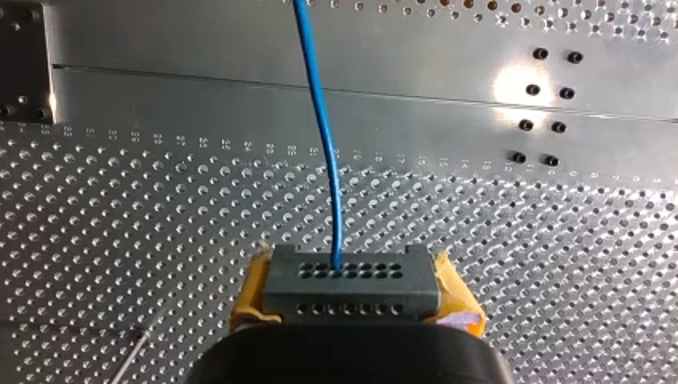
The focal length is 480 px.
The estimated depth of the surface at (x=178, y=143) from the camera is 0.435 metres.
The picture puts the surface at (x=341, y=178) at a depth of 0.446 metres.
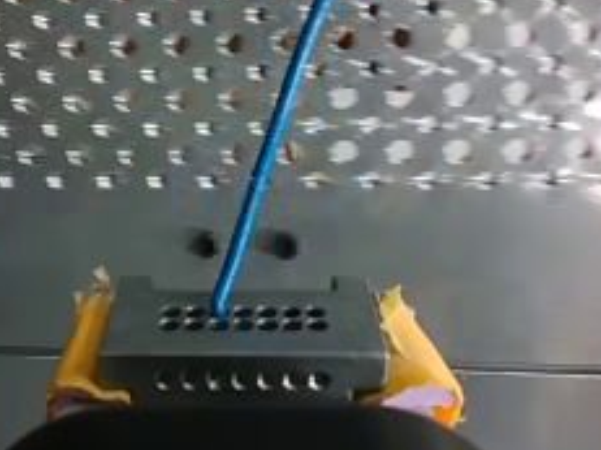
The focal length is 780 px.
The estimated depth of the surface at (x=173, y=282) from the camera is 0.299 metres.
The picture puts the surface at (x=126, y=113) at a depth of 0.289 metres.
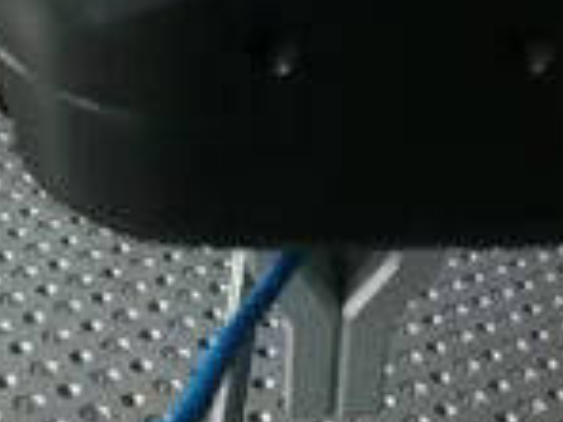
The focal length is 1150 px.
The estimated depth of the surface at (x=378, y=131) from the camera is 0.084 metres.
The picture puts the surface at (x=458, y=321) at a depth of 0.428 metres.
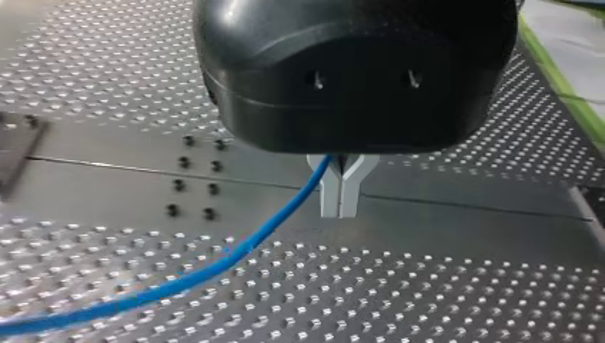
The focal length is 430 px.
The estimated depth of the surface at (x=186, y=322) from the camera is 0.306 metres.
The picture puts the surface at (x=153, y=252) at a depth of 0.338 metres.
